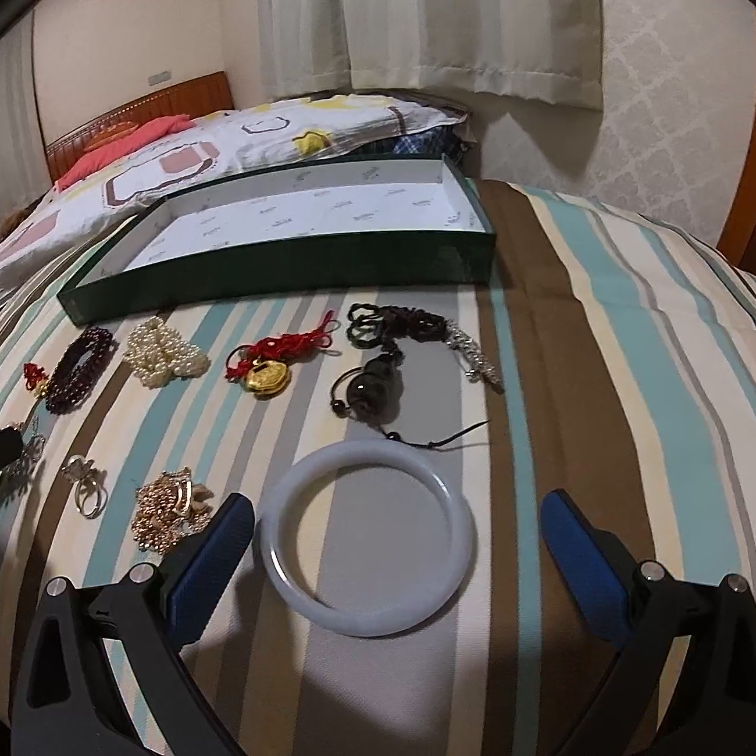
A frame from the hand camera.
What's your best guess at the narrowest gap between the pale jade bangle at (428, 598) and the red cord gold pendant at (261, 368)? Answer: about 0.04 m
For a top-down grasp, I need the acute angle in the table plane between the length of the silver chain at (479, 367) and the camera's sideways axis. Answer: about 64°
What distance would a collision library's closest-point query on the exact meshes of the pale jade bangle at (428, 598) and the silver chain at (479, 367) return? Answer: about 0.04 m
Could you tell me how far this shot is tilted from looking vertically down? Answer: about 42°
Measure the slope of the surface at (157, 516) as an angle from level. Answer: about 8°
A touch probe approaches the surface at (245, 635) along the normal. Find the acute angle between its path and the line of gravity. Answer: about 0°
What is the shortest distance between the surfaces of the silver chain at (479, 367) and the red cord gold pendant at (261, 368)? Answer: about 0.05 m
